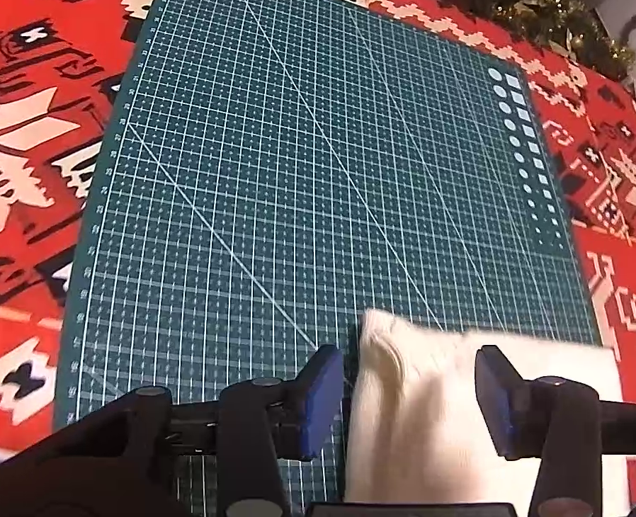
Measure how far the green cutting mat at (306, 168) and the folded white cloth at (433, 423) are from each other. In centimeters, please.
The real-world distance between the green cutting mat at (306, 168) and the folded white cloth at (433, 423) is approximately 15.0 centimeters.
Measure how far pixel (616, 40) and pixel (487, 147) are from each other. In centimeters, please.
The real-world distance between pixel (616, 40) and pixel (487, 147) is approximately 163.1 centimeters.
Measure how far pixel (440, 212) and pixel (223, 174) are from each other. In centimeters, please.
The real-world distance between pixel (440, 212) and pixel (223, 174) is approximately 12.6 centimeters.
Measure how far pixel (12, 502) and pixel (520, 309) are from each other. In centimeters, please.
The real-world distance between pixel (12, 502) and pixel (520, 309) is approximately 28.1 centimeters.
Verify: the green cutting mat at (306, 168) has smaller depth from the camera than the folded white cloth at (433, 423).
Nope
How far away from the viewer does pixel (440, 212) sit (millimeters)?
Pixel (440, 212) appears at a camera distance of 298 millimeters.
